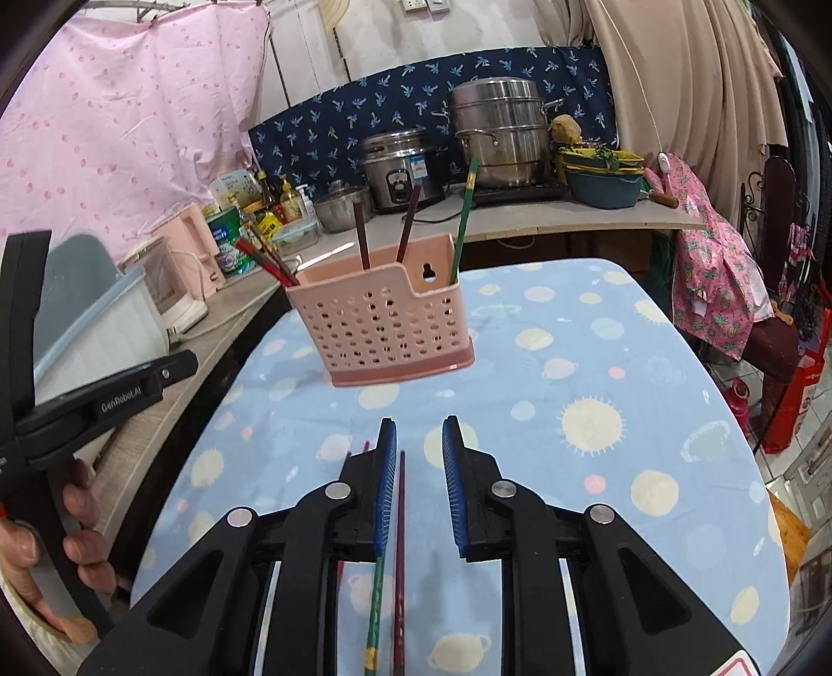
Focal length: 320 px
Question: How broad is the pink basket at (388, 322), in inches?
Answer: 7.0

